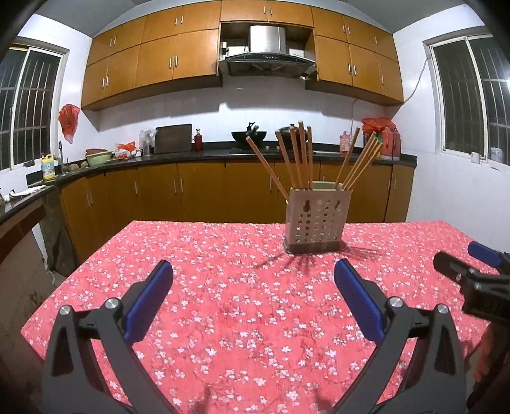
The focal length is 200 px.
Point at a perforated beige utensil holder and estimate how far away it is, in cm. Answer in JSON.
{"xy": [316, 216], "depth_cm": 38.5}
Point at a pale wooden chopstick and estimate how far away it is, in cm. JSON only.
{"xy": [295, 183], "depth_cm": 36.3}
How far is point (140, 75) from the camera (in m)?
1.32
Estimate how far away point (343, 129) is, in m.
1.94
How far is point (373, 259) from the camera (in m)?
0.37
